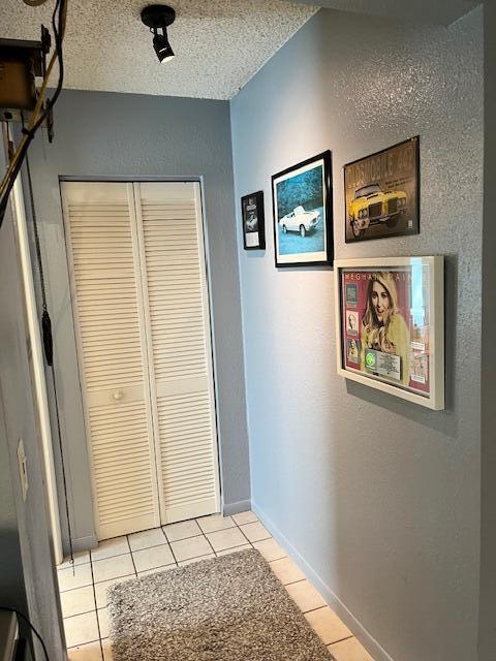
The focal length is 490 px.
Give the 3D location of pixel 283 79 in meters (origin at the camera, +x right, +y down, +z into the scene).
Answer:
(0.16, -1.13, 2.22)

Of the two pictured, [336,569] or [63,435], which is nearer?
[336,569]

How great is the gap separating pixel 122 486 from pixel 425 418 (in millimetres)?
2025

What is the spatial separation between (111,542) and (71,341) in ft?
4.00

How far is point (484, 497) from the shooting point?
4.38 feet

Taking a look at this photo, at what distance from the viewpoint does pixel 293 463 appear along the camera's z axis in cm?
252

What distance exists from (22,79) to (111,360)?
197 centimetres

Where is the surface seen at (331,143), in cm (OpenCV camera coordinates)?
(32, -72, 190)

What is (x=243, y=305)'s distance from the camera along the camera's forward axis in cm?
299

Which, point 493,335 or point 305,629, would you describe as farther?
point 305,629

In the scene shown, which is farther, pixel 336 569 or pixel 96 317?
pixel 96 317

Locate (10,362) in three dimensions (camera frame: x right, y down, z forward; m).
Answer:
(-0.62, 0.08, 1.28)

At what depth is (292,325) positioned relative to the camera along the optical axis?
2367 mm

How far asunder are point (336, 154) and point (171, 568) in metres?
2.20

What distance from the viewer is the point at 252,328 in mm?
2887

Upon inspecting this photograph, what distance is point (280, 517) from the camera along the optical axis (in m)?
2.76

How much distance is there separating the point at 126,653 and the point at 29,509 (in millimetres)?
1105

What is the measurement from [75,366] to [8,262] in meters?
1.34

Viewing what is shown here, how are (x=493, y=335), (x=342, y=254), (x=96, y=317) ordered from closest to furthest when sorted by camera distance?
(x=493, y=335)
(x=342, y=254)
(x=96, y=317)

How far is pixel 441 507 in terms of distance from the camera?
1490 millimetres

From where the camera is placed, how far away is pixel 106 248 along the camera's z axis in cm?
275

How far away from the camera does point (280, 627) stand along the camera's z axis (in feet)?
6.98

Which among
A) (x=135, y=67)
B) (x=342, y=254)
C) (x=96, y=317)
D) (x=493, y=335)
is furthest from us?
(x=96, y=317)
